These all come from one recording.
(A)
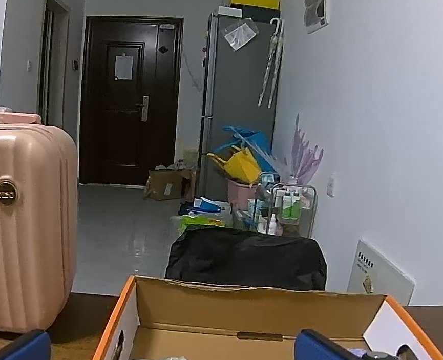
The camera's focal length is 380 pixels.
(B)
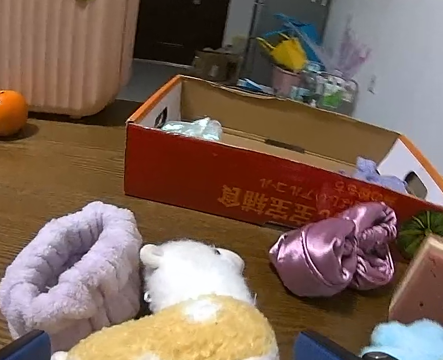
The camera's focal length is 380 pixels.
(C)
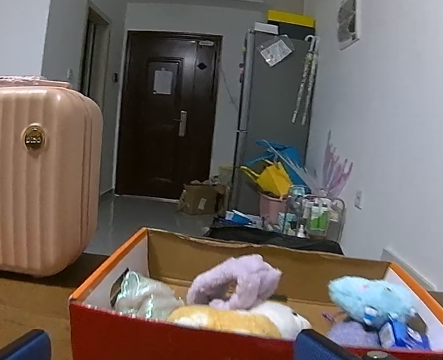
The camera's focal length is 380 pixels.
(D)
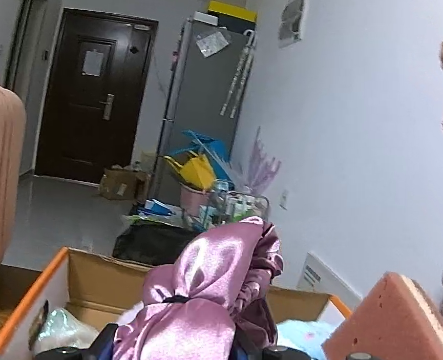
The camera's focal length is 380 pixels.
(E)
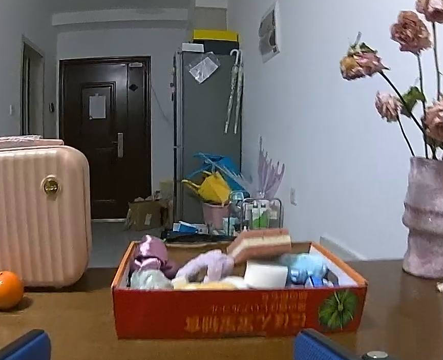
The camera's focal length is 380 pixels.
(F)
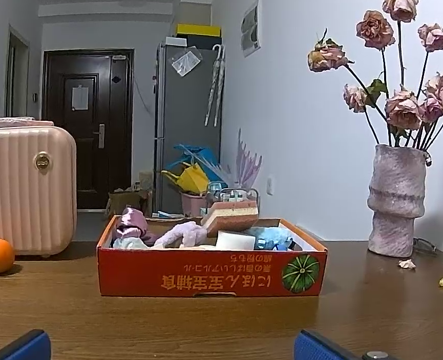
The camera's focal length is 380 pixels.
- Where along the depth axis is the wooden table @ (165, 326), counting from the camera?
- 0.43 meters.
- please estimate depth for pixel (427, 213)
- 0.95 meters.
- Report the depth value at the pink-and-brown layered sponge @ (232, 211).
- 0.59 meters.
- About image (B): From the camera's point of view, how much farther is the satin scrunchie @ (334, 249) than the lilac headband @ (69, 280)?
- 0.08 meters.
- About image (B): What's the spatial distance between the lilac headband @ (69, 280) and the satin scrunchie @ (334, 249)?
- 0.17 meters.
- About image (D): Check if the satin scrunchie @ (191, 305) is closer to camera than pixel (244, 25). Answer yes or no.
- Yes.
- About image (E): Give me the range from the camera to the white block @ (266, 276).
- 0.52 meters.
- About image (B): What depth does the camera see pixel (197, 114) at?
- 0.54 meters.
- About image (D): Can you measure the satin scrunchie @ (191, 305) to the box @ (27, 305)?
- 0.20 meters.
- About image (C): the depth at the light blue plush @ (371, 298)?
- 0.32 meters.
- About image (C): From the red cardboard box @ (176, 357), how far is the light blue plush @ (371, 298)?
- 0.19 meters.
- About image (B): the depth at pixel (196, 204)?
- 0.34 meters.
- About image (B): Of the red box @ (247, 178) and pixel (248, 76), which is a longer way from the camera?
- Pixel (248, 76).
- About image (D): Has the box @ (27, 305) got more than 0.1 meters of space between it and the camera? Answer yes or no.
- Yes.
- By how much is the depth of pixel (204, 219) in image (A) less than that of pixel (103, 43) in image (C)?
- 1.19 meters.
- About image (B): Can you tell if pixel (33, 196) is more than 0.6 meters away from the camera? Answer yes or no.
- No.
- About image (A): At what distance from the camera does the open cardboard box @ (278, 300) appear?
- 0.44 meters.
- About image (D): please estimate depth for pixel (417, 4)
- 1.07 meters.
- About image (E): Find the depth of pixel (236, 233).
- 2.46 meters.
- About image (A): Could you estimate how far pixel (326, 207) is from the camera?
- 1.88 meters.
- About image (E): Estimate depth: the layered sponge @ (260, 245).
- 0.52 meters.
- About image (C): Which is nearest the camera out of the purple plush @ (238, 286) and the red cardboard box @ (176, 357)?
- The red cardboard box.
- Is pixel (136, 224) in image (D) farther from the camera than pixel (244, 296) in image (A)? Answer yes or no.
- Yes.
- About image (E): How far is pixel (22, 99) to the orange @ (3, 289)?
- 3.48 meters.
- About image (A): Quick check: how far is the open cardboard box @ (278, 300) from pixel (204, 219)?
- 2.25 meters.
